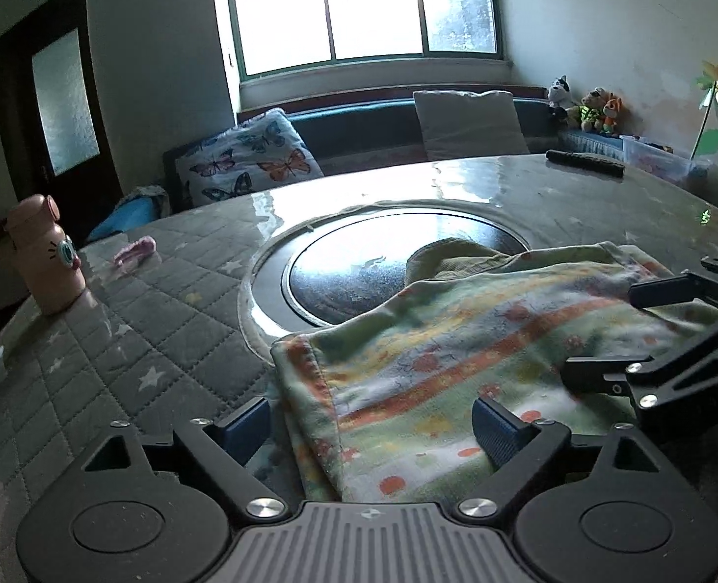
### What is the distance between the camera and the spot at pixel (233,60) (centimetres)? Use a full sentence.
Measured from the camera, the spot at pixel (233,60) is 199.6 cm away.

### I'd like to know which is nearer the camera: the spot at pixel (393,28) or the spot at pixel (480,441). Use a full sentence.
Of the spot at pixel (393,28) and the spot at pixel (480,441), the camera is closer to the spot at pixel (480,441).

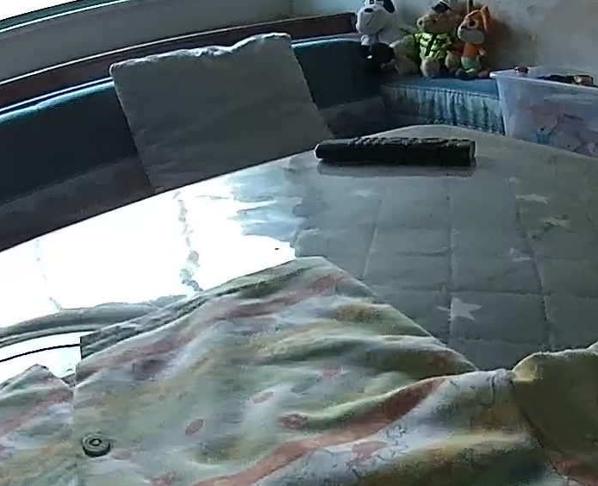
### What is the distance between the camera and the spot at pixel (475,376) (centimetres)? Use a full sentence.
Measured from the camera, the spot at pixel (475,376) is 25.2 cm away.

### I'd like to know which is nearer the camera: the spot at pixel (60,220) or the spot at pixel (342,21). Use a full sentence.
Of the spot at pixel (60,220) and the spot at pixel (342,21), the camera is closer to the spot at pixel (60,220).

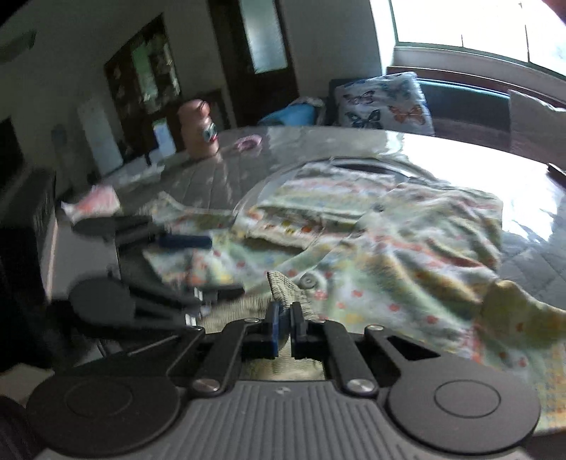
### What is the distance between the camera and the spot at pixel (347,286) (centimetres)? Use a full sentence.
Measured from the camera, the spot at pixel (347,286) is 22.2 cm away.

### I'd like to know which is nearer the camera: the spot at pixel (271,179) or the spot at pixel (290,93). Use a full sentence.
Of the spot at pixel (271,179) and the spot at pixel (290,93), the camera is closer to the spot at pixel (271,179).

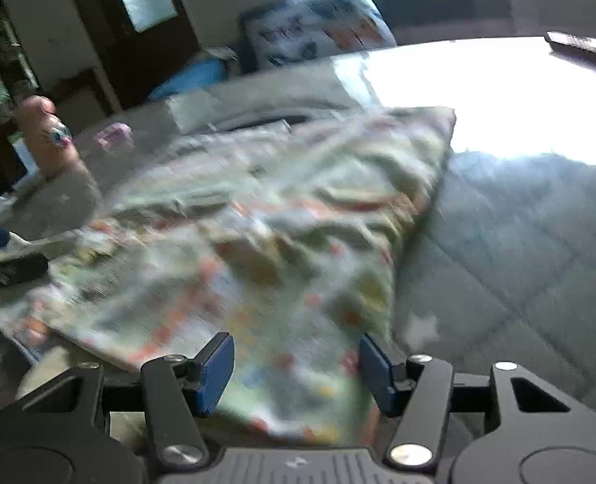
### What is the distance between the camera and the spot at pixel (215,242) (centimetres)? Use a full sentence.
Measured from the camera, the spot at pixel (215,242) is 25.5 cm away.

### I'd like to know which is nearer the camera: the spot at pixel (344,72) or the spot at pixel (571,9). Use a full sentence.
Of the spot at pixel (344,72) and the spot at pixel (571,9), the camera is closer to the spot at pixel (344,72).

